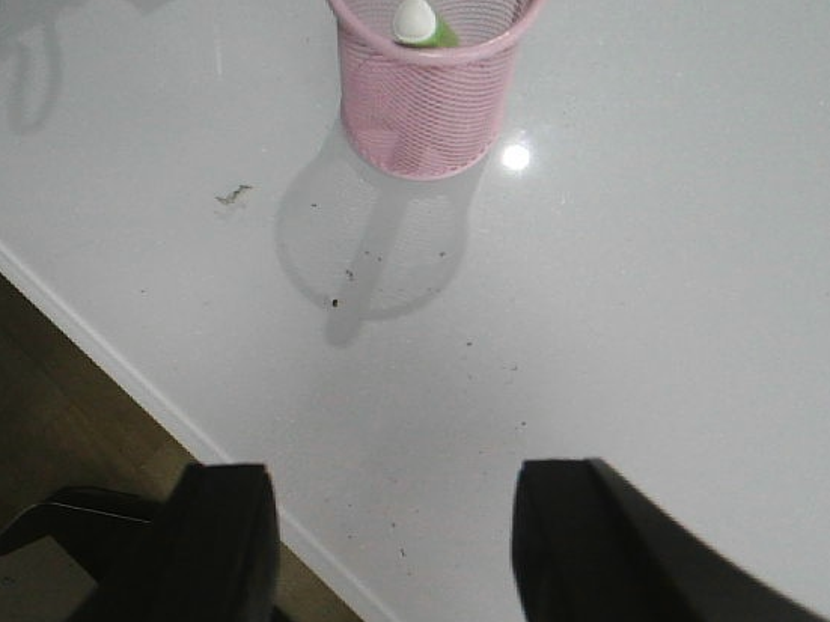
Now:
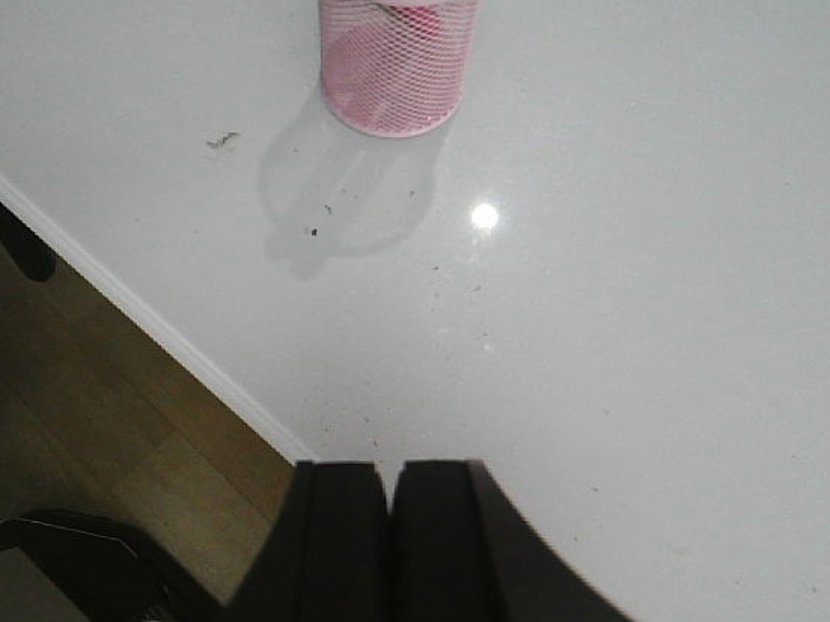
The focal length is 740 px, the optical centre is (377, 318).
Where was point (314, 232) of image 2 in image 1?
[334, 303]
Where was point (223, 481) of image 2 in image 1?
hidden
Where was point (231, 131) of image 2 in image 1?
[242, 184]
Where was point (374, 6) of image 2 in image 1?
[400, 69]
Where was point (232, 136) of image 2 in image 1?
[244, 189]
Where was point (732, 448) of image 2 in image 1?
[796, 552]
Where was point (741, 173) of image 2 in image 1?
[814, 223]
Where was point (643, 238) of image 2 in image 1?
[702, 304]
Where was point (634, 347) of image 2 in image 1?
[690, 434]
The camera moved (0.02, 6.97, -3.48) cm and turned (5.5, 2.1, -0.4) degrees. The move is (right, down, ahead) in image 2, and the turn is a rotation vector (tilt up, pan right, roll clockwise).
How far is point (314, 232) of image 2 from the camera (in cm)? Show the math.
In image 1: (334, 303)
Lens distortion: small
Without the rotation = (334, 303) rotated by (-5.5, -2.1, 0.4) degrees = (306, 374)
Shift in y = 374 − 232 = 142 px
Pixels from centre = 374 − 318 = 56 px
Depth = (focal length × move down − pixels from centre × move ahead) / shift = (740 × 6.97 − 56 × (-3.48)) / 142 = (5157.8 − (-194.88)) / 142 = 5352.68 / 142 = 37.7 cm
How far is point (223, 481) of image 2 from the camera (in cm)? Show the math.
In image 1: hidden, so can't triangulate
Depth by eye ≈ 111.6 cm
